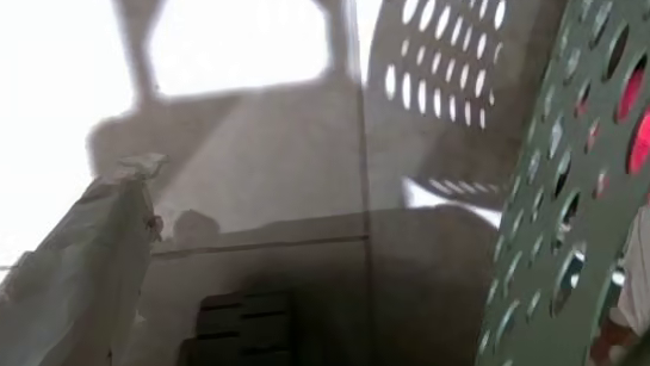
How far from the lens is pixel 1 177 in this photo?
47.8cm

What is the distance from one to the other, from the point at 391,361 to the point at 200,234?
0.180 metres

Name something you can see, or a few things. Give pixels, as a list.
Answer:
- basket wall (574, 168)

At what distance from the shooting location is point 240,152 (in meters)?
0.489

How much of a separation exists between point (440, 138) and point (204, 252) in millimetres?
173

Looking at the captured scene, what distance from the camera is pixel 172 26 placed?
0.449m

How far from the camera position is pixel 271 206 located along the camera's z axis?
50.9cm

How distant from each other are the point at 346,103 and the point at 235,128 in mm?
70

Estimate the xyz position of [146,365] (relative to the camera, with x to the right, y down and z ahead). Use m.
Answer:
(-0.130, 0.133, 0.553)

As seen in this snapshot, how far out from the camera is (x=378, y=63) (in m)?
0.472

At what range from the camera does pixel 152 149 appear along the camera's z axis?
0.482 metres

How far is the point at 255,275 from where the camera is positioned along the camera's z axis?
0.531 m

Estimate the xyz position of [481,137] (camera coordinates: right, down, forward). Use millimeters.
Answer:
(100, -28, 503)

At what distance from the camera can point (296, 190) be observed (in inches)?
19.89

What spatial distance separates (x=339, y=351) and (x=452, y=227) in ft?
0.418
